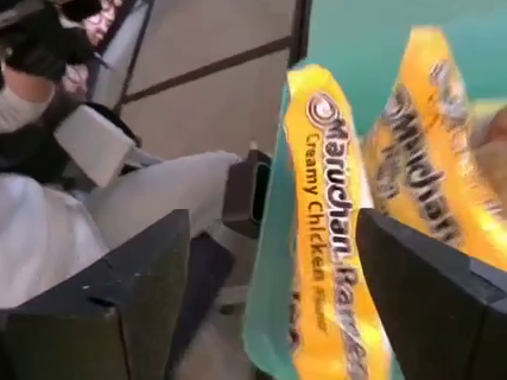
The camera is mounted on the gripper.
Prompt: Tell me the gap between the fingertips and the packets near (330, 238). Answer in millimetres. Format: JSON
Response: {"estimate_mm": 31}

